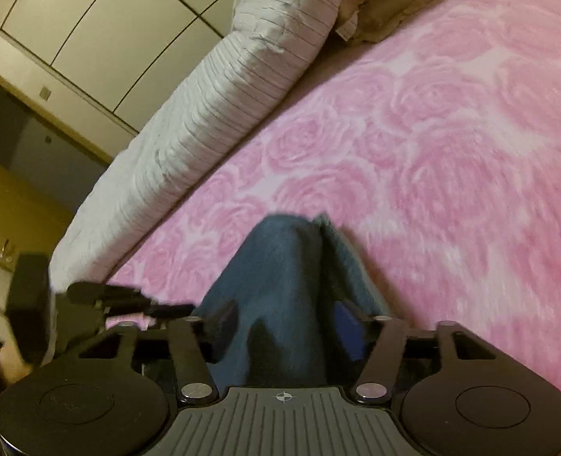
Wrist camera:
**Question:** How far off is the surface at (187, 452) from whoever took this picture? Use a full sentence.
**Answer:** The z-distance from the camera to the surface at (187, 452) is 38 mm.

**Question:** Can you measure the surface at (181, 163) to the surface at (340, 406)? Use a full sentence.
**Answer:** The surface at (181, 163) and the surface at (340, 406) are 546 mm apart.

**Question:** Estimate the distance that separates the surface at (129, 202) and the surface at (153, 292). Use a full sentence.
**Answer:** The estimated distance from the surface at (153, 292) to the surface at (129, 202) is 221 mm.

